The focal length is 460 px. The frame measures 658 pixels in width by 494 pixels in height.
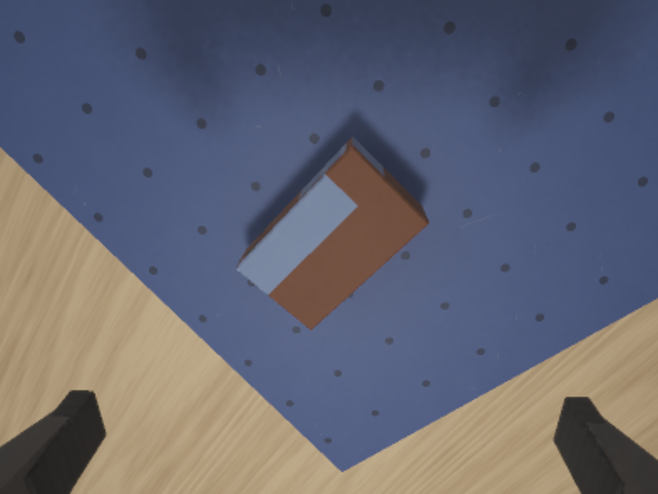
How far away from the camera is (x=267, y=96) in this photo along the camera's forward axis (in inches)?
7.24

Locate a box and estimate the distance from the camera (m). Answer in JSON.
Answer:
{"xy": [334, 235], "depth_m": 0.178}

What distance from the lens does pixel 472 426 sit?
0.781 feet

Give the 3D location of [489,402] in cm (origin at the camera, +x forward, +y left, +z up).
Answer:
(23.2, -8.3, -8.1)

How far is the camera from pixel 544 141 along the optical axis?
7.22 inches

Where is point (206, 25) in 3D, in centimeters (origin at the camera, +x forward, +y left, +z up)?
(17.6, 4.5, 8.1)

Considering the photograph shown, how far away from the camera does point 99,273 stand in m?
0.217

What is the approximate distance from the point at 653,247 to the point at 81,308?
0.264 m

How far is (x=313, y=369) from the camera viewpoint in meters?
0.230

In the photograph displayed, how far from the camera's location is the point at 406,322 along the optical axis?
217 millimetres

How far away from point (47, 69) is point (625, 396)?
29.9cm

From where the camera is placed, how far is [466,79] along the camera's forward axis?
0.177 m

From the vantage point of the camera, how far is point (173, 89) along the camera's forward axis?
0.608ft
